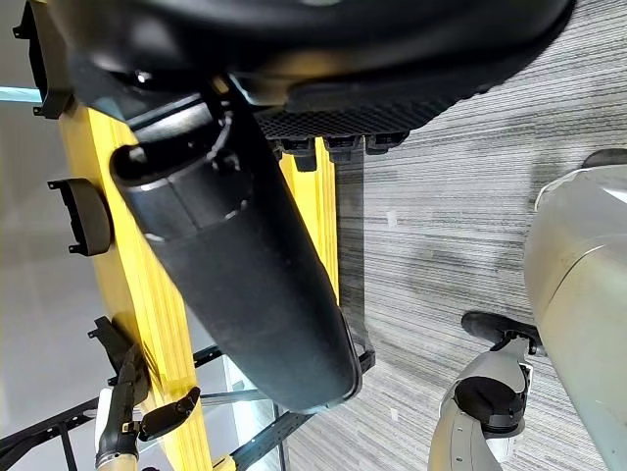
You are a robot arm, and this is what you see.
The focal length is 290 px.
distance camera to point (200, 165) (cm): 5.8
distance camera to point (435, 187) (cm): 70.4
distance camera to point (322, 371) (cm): 9.7
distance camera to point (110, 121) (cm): 41.3
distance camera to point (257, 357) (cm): 8.6
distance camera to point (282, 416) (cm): 73.5
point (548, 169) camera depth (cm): 55.4
